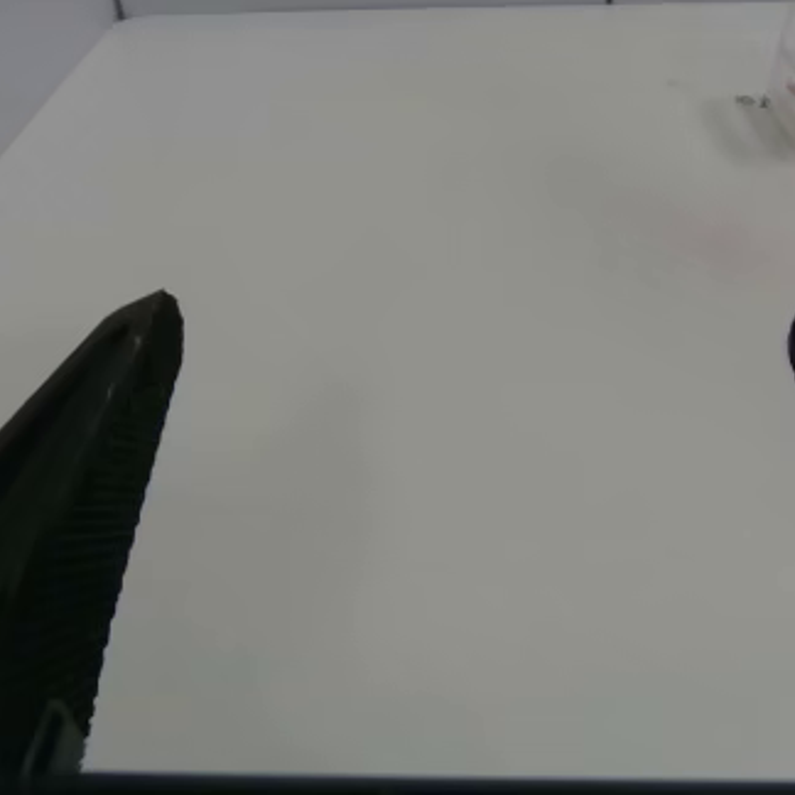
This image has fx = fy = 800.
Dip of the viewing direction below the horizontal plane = 47 degrees
